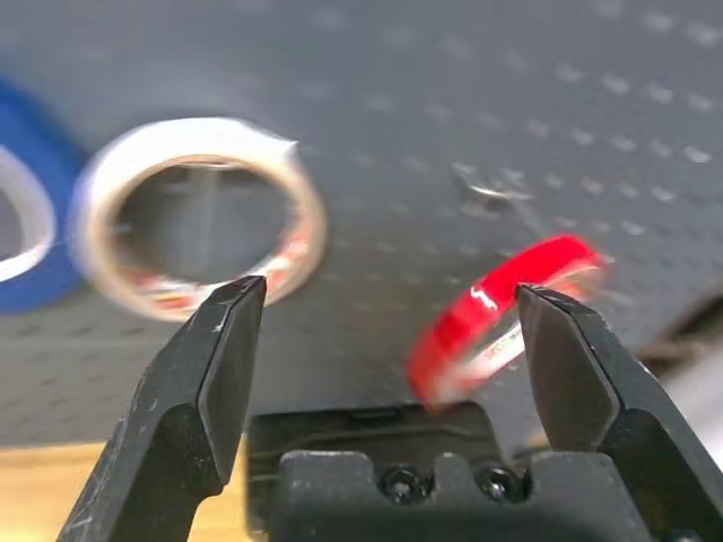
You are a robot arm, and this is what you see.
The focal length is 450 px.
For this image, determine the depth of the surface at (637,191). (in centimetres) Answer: About 26.2cm from the camera.
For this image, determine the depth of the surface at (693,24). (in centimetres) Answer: About 19.3cm from the camera.
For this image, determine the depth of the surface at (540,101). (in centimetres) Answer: About 20.5cm from the camera.
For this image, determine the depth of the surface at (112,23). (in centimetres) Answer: About 14.8cm from the camera.
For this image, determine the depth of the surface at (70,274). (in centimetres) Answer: About 20.3cm from the camera.
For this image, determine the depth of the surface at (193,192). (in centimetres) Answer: About 19.0cm from the camera.
